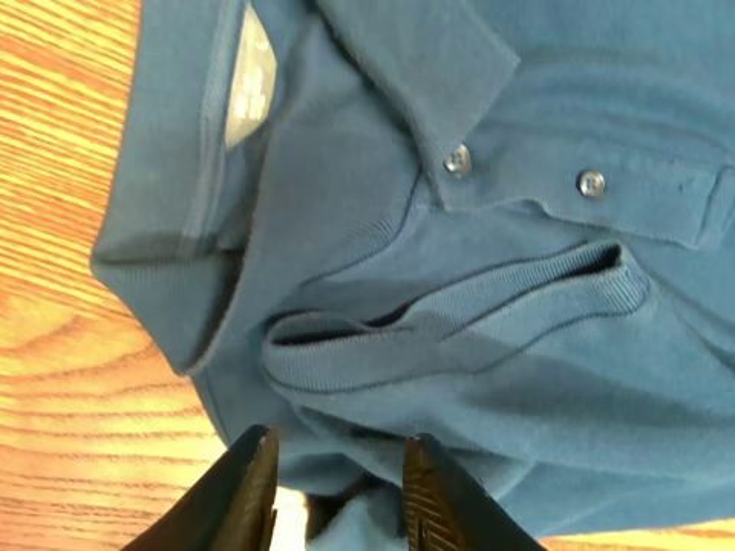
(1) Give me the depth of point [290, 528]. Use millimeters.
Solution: Its depth is about 211 millimeters.
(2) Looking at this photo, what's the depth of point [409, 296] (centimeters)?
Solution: Somewhere near 20.3 centimeters.
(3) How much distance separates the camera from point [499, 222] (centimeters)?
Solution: About 19.9 centimeters.
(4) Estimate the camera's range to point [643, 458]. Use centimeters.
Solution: Estimated at 19.5 centimeters.
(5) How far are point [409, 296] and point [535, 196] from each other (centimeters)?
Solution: Estimated: 6.3 centimeters.
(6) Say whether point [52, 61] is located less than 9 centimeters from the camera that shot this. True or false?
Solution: false
